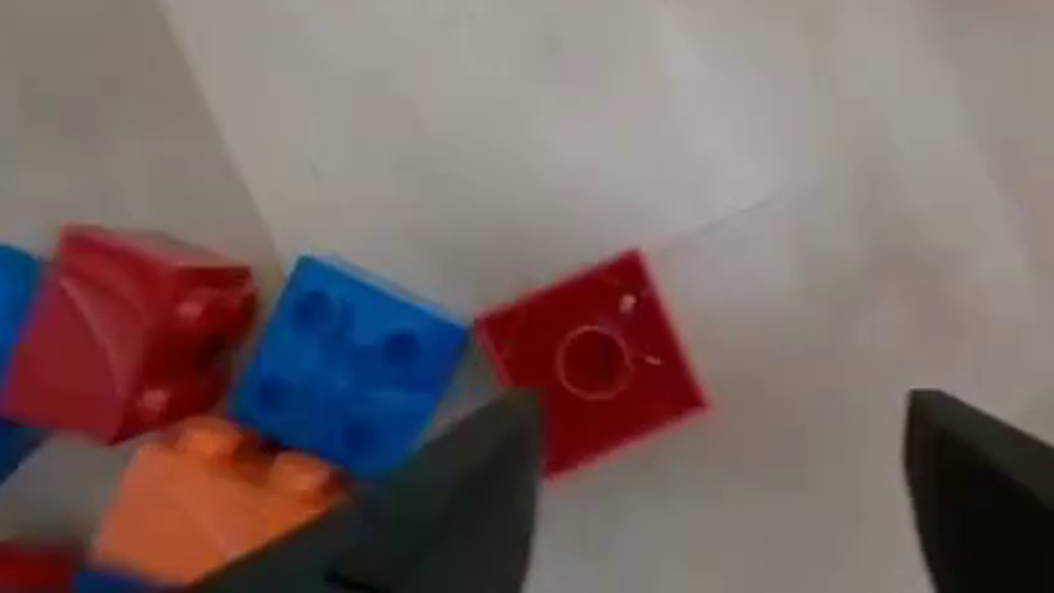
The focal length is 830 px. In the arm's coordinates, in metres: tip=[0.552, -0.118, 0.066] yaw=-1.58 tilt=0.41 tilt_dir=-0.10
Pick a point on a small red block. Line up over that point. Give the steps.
Small red block: pixel (596, 361)
Spot straight below the gripper: (692, 388)
Error right in the image: about -0.018 m
Error up in the image: about 0.005 m
Image right, in the arm's axes = (cos(yaw), sin(yaw)) = (cos(-1.58), sin(-1.58)) = (-0.009, -1.000)
Image up, in the arm's axes = (-sin(yaw), cos(yaw)) = (1.000, -0.009)
Move = error right * image right + error up * image up = -0.018 * (-0.009, -1.000) + 0.005 * (1.000, -0.009) = (0.005, 0.018) m
New position = tip + move = (0.552, -0.118) + (0.005, 0.018) = (0.557, -0.100) m
Distance to move = sqrt(0.005^2 + 0.018^2) = 0.019 m
Lined up already (within 0.02 m)? 0.019 < 0.02, so yes
